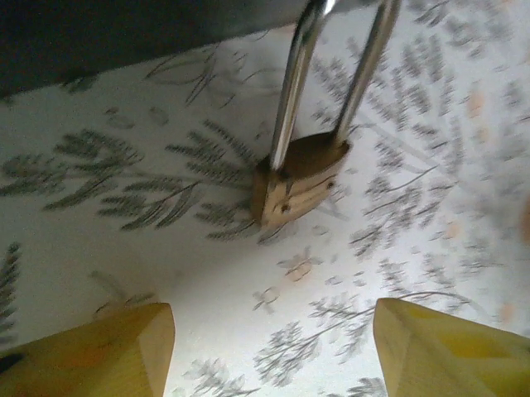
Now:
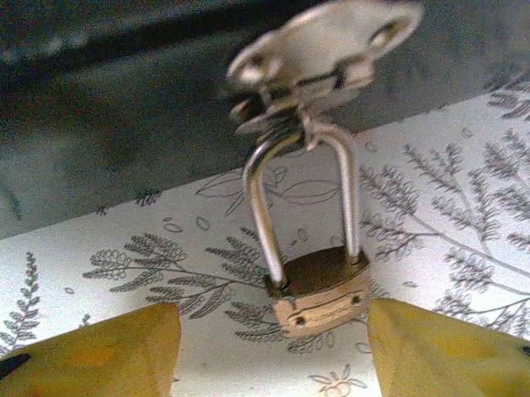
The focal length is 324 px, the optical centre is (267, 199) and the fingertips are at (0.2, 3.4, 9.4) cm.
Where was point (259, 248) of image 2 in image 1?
[225, 143]
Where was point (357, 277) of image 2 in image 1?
[340, 161]
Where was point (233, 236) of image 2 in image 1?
[196, 130]
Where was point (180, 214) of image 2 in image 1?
[128, 105]
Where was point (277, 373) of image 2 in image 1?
[250, 265]
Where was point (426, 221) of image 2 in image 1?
[364, 113]
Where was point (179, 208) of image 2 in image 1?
[125, 97]
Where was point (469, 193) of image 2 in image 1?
[391, 90]
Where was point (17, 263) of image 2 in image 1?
out of view
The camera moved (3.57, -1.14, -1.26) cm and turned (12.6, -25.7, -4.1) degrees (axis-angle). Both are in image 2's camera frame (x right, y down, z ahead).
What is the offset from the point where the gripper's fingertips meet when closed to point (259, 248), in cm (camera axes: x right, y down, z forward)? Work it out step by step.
Same point in image 1: (225, 143)
Lens distortion: small
Corrected for the turn = (225, 143) rotated by (-12.6, 25.7, 4.1) degrees = (376, 218)
Parallax in x = 376 − 259 = 117 px
Pixels from centre = 376 − 267 = 109 px
Depth = (focal length × move right − pixels from centre × move ahead) / parallax = (324 × 3.57 − 109 × (-1.26)) / 117 = (1156.68 − (-137.34)) / 117 = 1294.02 / 117 = 11.1 cm
Right of the camera = (x − centre x) × depth / focal length = (259 − 267) × 11.1 / 324 = -0.3 cm
Down from the camera = (y − centre y) × depth / focal length = (248 − 199) × 11.1 / 324 = 1.7 cm
From the fingertips = (right, down, depth) − fingertips = (-0.3, 1.7, 11.1) − (0.2, 3.4, 9.4) = (-0.5, -1.7, 1.7) cm
Between the fingers? no
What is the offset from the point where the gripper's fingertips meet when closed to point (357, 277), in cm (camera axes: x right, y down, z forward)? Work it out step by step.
Same point in image 1: (340, 161)
Lens distortion: small
Corrected for the turn = (340, 161) rotated by (-12.6, 25.7, 4.1) degrees = (525, 246)
Parallax in x = 525 − 357 = 168 px
Pixels from centre = 525 − 267 = 258 px
Depth = (focal length × move right − pixels from centre × move ahead) / parallax = (324 × 3.57 − 258 × (-1.26)) / 168 = (1156.68 − (-325.08)) / 168 = 1481.76 / 168 = 8.8 cm
Right of the camera = (x − centre x) × depth / focal length = (357 − 267) × 8.8 / 324 = 2.4 cm
Down from the camera = (y − centre y) × depth / focal length = (277 − 199) × 8.8 / 324 = 2.1 cm
From the fingertips = (right, down, depth) − fingertips = (2.4, 2.1, 8.8) − (0.2, 3.4, 9.4) = (2.2, -1.3, -0.6) cm
Between the fingers? maybe
